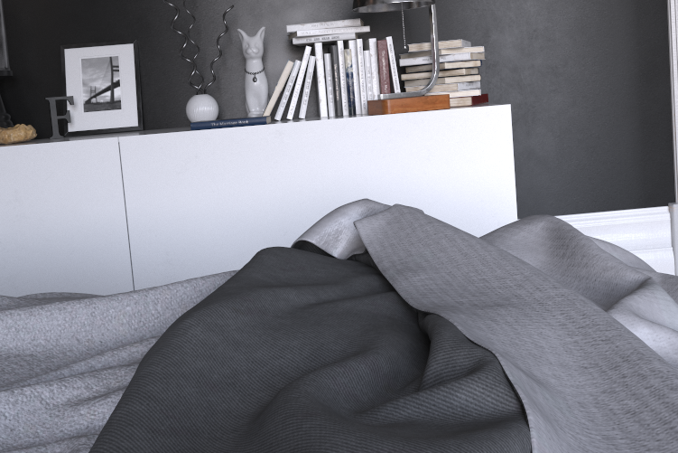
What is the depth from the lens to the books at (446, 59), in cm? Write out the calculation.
Opposite edges: (398, 62), (484, 54)
Physical size across the line of sight ≈ 36.5 cm
Size in the image = √((484 - 398)² + (62 - 54)²) = 86 px
Focal length ≈ 800 px
Distance = focal length × physical size / size in the image = 800 × 36.5 / 86 = 339.5 cm
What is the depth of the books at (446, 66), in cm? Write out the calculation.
Opposite edges: (403, 69), (481, 63)
Physical size across the line of sight ≈ 32.8 cm
Size in the image = √((481 - 403)² + (69 - 63)²) = 78 px
Distance = focal length × physical size / size in the image = 800 × 32.8 / 78 = 336.4 cm
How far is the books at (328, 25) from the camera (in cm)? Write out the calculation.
Opposite edges: (286, 28), (361, 22)
Physical size across the line of sight ≈ 31.8 cm
Size in the image = √((361 - 286)² + (28 - 22)²) = 75 px
Distance = focal length × physical size / size in the image = 800 × 31.8 / 75 = 339.2 cm
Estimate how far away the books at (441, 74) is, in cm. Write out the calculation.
Opposite edges: (400, 78), (479, 70)
Physical size across the line of sight ≈ 33.6 cm
Size in the image = √((479 - 400)² + (78 - 70)²) = 79 px
Distance = focal length × physical size / size in the image = 800 × 33.6 / 79 = 340.3 cm
